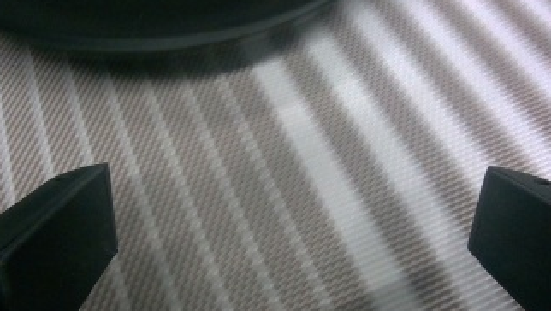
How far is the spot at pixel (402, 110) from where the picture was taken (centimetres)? Looks like 13.0 cm.
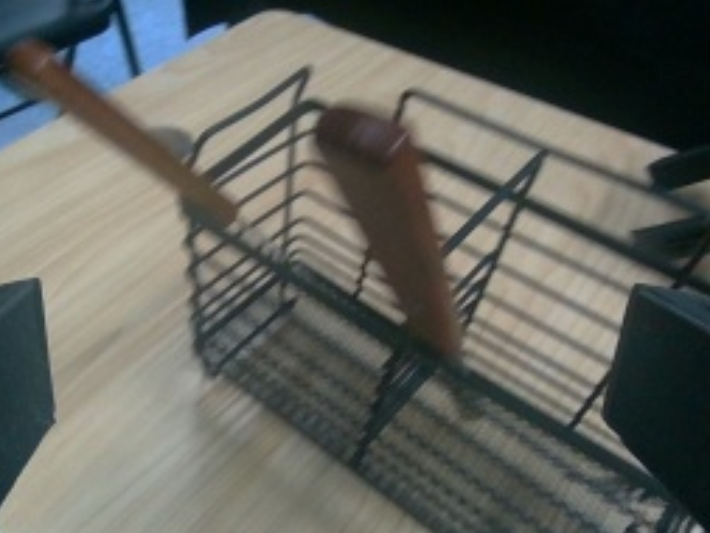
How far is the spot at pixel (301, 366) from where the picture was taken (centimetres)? Looks like 32.0 cm.
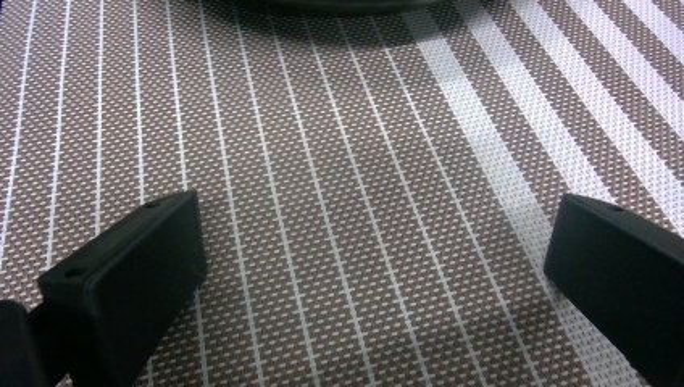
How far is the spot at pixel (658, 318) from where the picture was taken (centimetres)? Looks like 5.9 cm.
